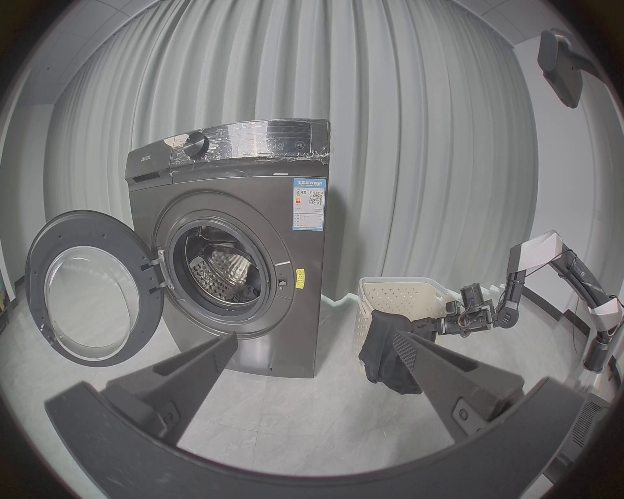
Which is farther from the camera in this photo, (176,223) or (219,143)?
(176,223)

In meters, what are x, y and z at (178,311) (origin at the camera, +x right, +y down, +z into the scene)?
(-0.454, 0.213, 0.465)

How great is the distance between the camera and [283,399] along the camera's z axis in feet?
1.600

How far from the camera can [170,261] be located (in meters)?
0.408

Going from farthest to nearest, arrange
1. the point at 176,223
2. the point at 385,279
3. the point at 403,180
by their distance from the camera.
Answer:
1. the point at 403,180
2. the point at 385,279
3. the point at 176,223

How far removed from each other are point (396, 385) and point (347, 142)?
3.678ft

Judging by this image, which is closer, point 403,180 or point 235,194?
point 235,194

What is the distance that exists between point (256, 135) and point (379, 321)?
1.878 ft

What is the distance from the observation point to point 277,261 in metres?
0.403

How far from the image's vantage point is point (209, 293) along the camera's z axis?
53.0 cm

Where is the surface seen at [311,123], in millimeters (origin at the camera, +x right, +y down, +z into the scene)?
(0, -255, 296)

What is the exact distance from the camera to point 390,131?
73.5 cm

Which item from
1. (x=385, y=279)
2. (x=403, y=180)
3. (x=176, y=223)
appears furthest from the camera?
(x=403, y=180)

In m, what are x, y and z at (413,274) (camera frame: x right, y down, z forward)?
(0.695, 0.171, 1.043)

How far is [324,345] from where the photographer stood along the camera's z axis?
0.746m

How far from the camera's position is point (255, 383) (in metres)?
0.535

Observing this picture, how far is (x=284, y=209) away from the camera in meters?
0.354

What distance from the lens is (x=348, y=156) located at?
778 mm

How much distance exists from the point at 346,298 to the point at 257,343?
0.708 m

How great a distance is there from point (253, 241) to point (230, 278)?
1.411ft

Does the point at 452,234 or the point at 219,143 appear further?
the point at 452,234

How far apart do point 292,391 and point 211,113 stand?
1382 mm

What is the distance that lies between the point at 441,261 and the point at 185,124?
1.859 meters
